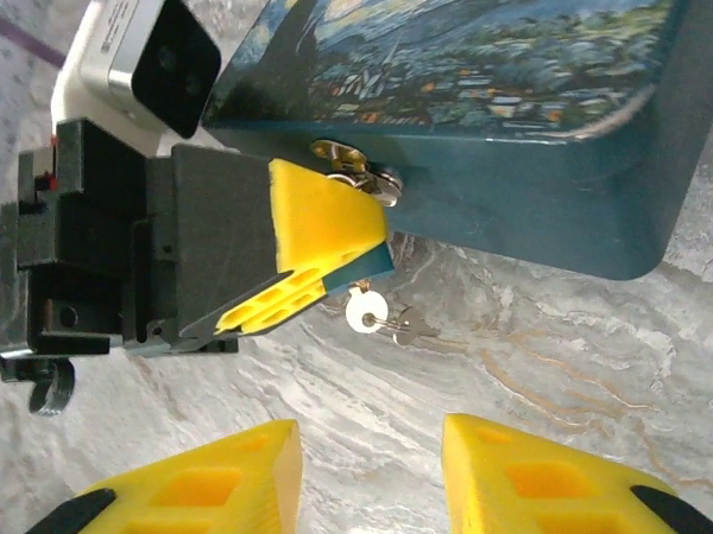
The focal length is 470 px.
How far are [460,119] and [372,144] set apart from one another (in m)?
0.030

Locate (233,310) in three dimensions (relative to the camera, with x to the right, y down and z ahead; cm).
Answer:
(-3.6, 1.3, 13.6)

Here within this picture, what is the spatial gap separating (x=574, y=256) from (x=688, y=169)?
4.4 centimetres

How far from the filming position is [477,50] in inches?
4.92

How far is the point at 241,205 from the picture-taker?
13.6 centimetres

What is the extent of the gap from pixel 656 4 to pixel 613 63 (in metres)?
0.016

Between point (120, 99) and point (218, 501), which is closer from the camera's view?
point (218, 501)

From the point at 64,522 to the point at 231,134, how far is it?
150mm

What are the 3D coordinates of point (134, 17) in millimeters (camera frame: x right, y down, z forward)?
(-76, -86, 159)

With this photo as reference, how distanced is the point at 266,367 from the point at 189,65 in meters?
0.177

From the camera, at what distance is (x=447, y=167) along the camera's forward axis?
5.22 inches

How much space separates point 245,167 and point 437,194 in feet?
0.202

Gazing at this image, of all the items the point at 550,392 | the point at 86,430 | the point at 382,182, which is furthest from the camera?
the point at 86,430

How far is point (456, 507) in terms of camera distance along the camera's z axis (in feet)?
0.270

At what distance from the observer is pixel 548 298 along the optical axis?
201 mm

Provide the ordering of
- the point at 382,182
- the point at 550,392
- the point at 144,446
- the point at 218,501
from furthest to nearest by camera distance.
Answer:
1. the point at 144,446
2. the point at 550,392
3. the point at 382,182
4. the point at 218,501

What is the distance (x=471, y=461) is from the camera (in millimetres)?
71

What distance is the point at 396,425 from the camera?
230mm

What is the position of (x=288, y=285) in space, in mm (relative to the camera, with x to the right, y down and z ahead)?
(-20, 5, 140)

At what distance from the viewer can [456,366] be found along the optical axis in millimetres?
219

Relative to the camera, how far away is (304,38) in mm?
177

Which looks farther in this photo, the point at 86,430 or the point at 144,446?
the point at 86,430

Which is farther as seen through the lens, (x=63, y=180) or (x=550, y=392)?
(x=550, y=392)
